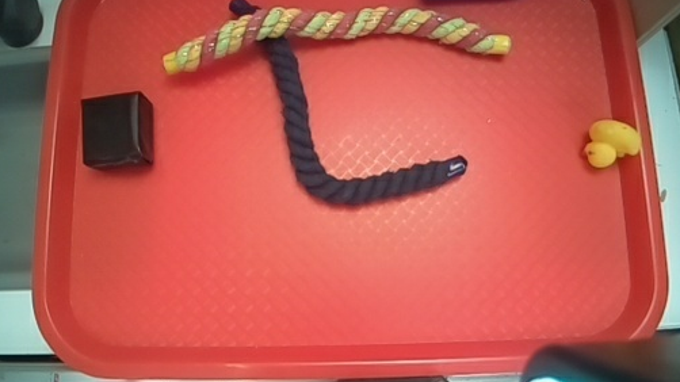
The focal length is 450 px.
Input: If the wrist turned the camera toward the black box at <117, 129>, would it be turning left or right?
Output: Left.
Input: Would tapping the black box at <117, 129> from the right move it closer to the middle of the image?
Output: No.
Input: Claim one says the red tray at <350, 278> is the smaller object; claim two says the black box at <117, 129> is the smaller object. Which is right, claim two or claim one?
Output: Claim two.
